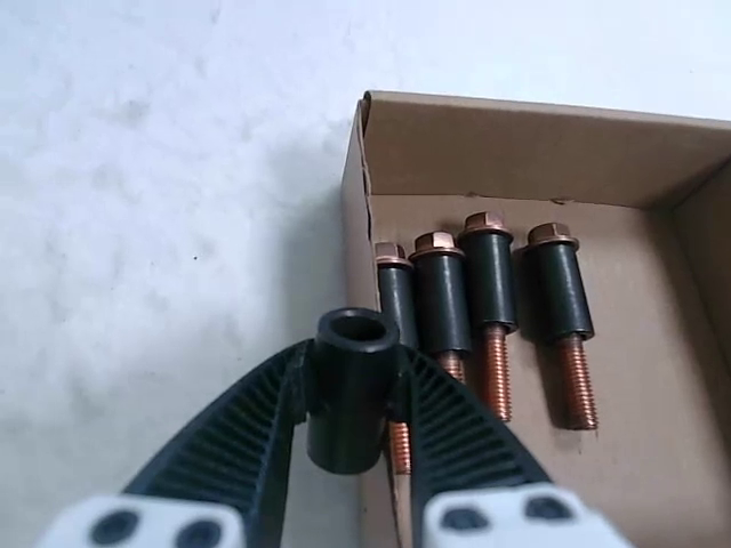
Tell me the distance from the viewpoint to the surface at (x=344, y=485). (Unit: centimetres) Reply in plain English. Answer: The picture puts the surface at (x=344, y=485) at a depth of 16.4cm.
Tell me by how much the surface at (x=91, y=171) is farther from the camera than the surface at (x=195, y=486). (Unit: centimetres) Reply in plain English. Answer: From the viewpoint, the surface at (x=91, y=171) is farther than the surface at (x=195, y=486) by approximately 11.1cm.
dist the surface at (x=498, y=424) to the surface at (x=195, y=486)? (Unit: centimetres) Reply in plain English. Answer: Taking depth into account, the surface at (x=498, y=424) and the surface at (x=195, y=486) are 5.4cm apart.
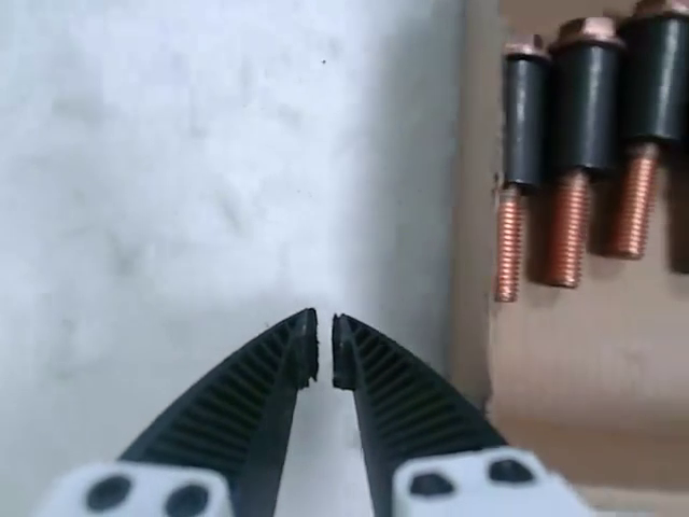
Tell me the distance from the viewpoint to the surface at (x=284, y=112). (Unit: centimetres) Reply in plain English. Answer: The picture puts the surface at (x=284, y=112) at a depth of 19.3cm.
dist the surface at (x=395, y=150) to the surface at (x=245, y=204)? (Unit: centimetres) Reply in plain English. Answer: Taking depth into account, the surface at (x=395, y=150) and the surface at (x=245, y=204) are 6.3cm apart.
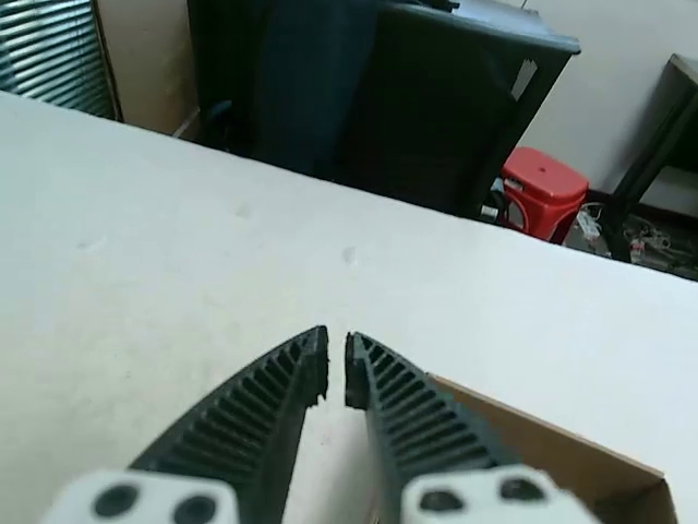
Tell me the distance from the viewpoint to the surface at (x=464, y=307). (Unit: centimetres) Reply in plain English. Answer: The picture puts the surface at (x=464, y=307) at a depth of 45.3cm.
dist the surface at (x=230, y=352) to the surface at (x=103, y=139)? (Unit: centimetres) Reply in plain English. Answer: Taking depth into account, the surface at (x=230, y=352) and the surface at (x=103, y=139) are 32.5cm apart.
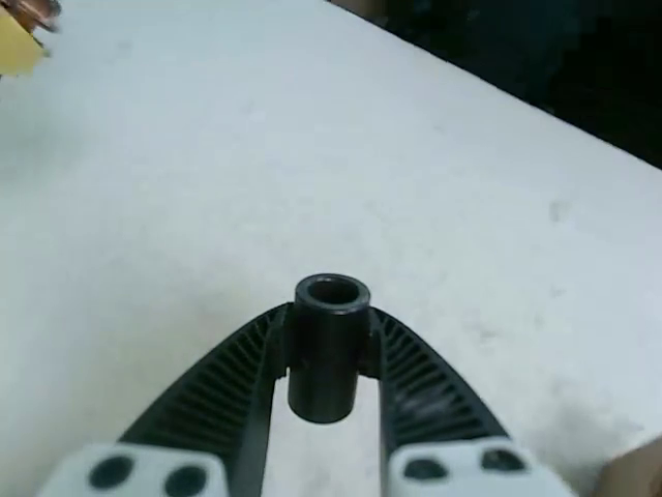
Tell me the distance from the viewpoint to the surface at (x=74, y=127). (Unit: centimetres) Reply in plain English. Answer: The picture puts the surface at (x=74, y=127) at a depth of 29.4cm.
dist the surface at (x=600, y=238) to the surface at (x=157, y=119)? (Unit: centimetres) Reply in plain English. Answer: Taking depth into account, the surface at (x=600, y=238) and the surface at (x=157, y=119) are 33.1cm apart.
